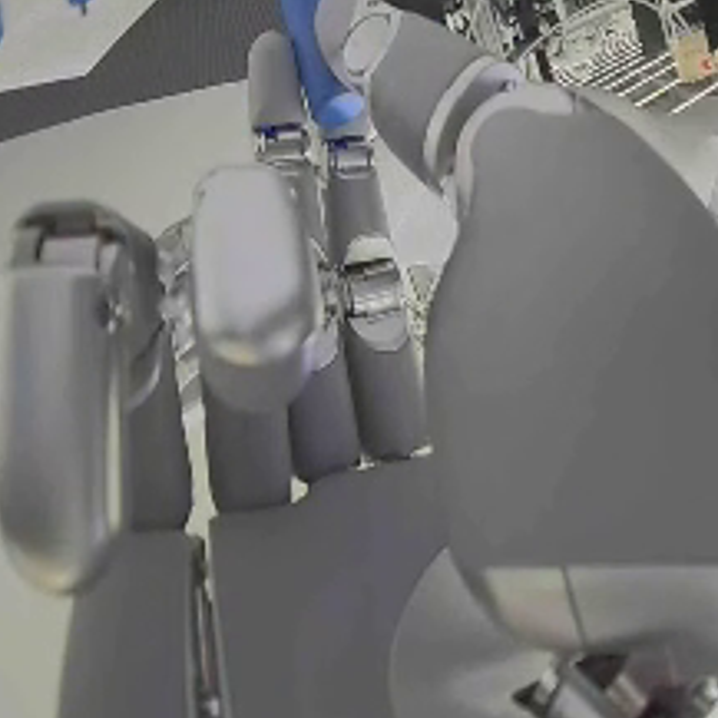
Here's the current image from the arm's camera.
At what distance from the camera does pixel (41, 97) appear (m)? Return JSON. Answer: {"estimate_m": 0.309}
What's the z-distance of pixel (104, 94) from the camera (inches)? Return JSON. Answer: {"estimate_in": 15.1}
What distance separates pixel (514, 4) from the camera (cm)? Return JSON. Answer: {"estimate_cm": 60.0}
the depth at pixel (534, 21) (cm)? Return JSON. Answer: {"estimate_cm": 59.2}
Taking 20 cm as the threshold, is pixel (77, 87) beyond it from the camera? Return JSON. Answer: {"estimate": true}
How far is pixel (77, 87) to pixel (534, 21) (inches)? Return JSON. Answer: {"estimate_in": 25.6}
